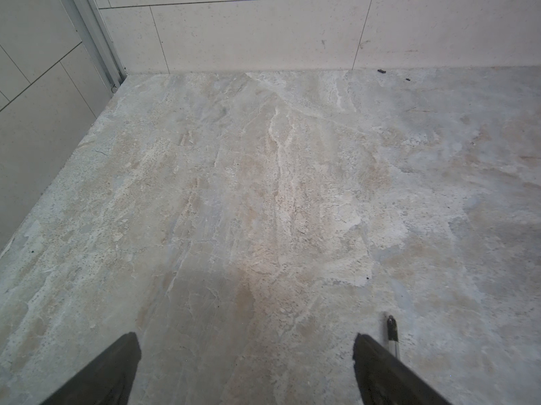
camera to the spot at pixel [145, 173] distance pls
I need it in inches.
8.9
Give me the depth of the spot at pixel [135, 192]. I need it in inches.
8.4
I want the one farther from the camera, the spot at pixel [504, 184] or the spot at pixel [175, 318].
spot at pixel [504, 184]
what's the real distance the spot at pixel [175, 318] to the spot at pixel [135, 192]
I need it in inches.
4.9
So how far away from us is the spot at pixel [10, 171] in this picture, in inches?
9.0
